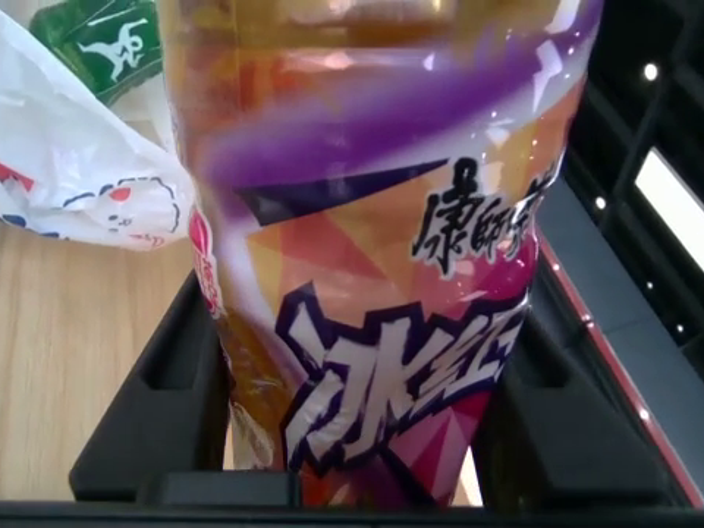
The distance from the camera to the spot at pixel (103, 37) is 0.26 m.
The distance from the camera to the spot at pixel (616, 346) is 1.86 m.
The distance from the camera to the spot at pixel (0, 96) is 0.17 m.
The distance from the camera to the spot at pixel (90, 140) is 0.20 m.
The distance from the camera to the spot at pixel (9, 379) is 0.18 m.
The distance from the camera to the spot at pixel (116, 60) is 0.27 m.
